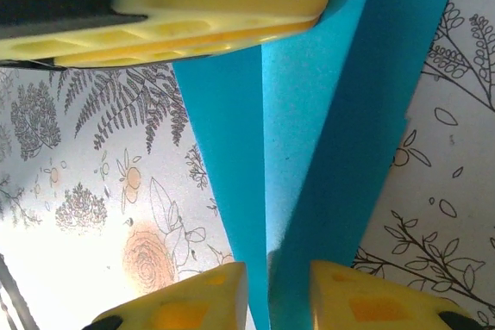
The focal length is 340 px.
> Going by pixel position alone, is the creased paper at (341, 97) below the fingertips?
no
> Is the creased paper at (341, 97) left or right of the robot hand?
right
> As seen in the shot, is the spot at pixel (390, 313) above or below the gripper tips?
below
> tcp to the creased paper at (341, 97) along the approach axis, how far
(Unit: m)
0.006
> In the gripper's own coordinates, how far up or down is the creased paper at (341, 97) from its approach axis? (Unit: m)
up 0.050
